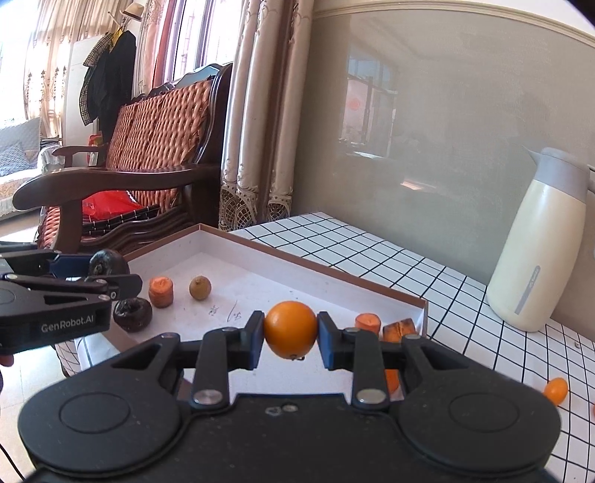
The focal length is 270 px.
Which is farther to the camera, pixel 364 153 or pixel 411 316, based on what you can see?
pixel 364 153

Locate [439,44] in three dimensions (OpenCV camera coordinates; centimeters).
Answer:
(30.1, -42.3, 38.2)

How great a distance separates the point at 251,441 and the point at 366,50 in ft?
2.30

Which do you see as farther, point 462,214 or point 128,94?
point 128,94

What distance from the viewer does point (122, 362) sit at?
0.07 meters

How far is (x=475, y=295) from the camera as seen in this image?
1.270 feet

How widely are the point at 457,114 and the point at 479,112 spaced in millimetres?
47

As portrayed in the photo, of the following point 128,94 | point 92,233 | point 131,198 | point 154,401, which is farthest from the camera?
point 128,94

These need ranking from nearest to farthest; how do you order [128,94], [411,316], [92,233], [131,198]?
[411,316] → [92,233] → [131,198] → [128,94]

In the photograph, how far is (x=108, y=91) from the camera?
1.51 metres

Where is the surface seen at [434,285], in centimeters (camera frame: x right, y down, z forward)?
(23.6, 5.4, 41.1)

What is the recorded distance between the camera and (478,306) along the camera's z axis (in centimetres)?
36.1

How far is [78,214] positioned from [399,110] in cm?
77.1

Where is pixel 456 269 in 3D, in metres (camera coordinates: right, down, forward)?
(0.333, 0.034, 0.486)

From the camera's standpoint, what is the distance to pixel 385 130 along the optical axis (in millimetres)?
532

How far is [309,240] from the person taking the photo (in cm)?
51.4

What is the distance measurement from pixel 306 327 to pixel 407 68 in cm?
58.1

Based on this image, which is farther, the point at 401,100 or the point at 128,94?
the point at 128,94

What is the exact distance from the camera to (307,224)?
585 millimetres

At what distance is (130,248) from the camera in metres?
0.68

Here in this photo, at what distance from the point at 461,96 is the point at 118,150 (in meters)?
1.84

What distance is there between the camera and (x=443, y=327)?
0.32 metres

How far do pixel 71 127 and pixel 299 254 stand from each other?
285.3 centimetres
